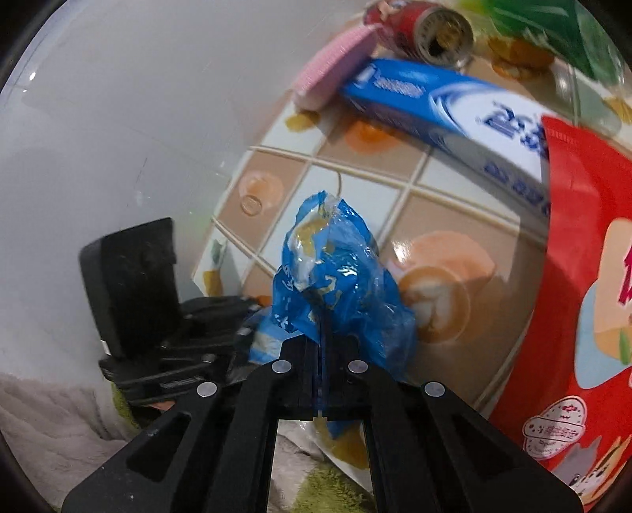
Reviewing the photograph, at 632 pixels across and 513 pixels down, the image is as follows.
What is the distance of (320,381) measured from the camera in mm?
78

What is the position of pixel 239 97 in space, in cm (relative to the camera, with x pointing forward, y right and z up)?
(25.4, -11.0, 21.6)

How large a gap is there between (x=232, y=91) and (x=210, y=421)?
33.9cm

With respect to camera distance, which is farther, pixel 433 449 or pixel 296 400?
pixel 296 400

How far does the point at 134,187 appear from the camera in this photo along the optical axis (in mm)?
222

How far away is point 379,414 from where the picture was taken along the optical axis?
5.7cm

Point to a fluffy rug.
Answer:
(47, 414)

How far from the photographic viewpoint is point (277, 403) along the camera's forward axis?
0.067m

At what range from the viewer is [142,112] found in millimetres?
183

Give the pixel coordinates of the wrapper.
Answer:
(331, 276)

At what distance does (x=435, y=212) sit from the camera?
14.4cm

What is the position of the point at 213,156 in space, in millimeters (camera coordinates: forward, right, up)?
(272, -142, 136)

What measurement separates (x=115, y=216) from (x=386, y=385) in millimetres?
333

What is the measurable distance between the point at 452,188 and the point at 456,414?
133 millimetres

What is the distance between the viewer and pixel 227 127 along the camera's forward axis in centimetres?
26.6

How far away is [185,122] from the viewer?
0.227 m

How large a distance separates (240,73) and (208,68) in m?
0.047

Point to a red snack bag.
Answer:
(584,296)

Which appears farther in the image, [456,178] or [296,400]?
[456,178]

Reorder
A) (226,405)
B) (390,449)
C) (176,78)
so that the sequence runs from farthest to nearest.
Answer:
(176,78) → (226,405) → (390,449)

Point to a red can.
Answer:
[427,31]
